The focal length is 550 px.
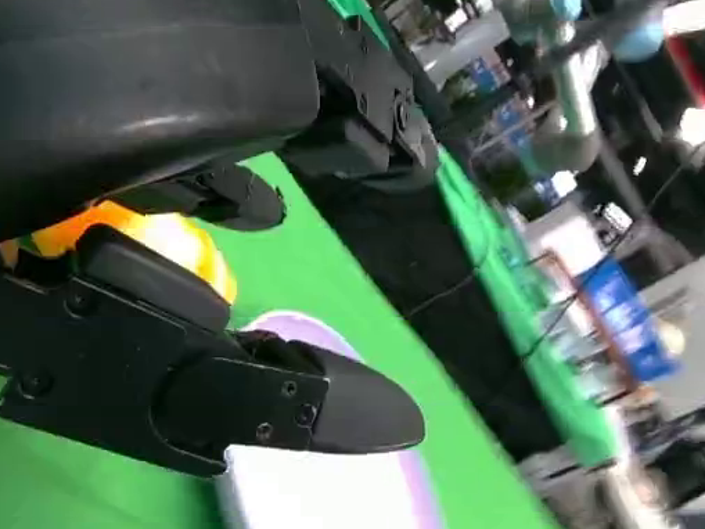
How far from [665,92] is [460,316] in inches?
193.78

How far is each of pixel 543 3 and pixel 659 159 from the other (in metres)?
4.28

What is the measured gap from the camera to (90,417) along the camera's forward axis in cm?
8.3

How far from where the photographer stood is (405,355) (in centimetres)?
54.1

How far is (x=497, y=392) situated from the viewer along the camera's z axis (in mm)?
992

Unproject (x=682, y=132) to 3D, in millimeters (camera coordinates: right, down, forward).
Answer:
(2894, -1167, 4893)

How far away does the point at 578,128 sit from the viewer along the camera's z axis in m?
1.48

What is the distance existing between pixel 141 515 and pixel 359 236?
2.459 feet

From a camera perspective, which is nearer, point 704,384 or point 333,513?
point 333,513

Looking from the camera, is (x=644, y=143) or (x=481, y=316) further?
(x=644, y=143)

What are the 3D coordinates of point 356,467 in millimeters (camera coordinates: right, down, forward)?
(2, 126, 336)

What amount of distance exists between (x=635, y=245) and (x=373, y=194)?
5.14 m

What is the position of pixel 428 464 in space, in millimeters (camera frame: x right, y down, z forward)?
(62, 164, 444)

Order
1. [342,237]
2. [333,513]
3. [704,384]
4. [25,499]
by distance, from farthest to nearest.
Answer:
[704,384], [342,237], [333,513], [25,499]

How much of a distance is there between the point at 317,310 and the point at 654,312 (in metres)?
1.39

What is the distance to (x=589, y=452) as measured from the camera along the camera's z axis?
3.244ft

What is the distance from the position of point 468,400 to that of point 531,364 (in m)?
0.13

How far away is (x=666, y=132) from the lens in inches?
194.11

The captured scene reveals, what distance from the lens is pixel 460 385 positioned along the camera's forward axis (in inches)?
39.36

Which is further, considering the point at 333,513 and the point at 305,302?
the point at 305,302

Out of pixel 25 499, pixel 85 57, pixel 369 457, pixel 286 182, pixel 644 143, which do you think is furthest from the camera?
pixel 644 143

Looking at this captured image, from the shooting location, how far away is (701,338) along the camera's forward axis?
4.471 feet

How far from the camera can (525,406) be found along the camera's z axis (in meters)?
0.99
